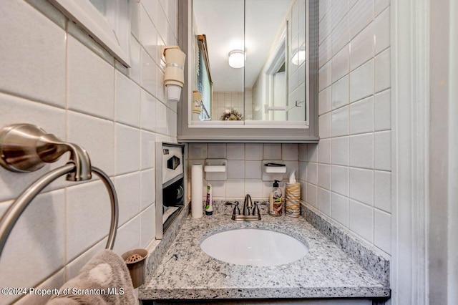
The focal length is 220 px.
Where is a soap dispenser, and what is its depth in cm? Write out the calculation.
Location: (275, 200)
Edges: (275, 216), (276, 180)
Apparent size = √((276 - 275)² + (216 - 180)²) = 36 px
True size ≈ 16.9 cm
Distance = focal length × true size / apparent size = 220 × 16.9 / 36 = 103.3 cm
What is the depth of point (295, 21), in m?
0.972
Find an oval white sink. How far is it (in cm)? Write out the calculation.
Location: (253, 248)
Edges: (200, 245), (308, 250)
Apparent size = √((308 - 200)² + (250 - 245)²) = 108 px
True size ≈ 43.8 cm
Distance = focal length × true size / apparent size = 220 × 43.8 / 108 = 89.2 cm
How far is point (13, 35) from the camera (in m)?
0.332
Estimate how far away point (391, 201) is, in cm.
57.8
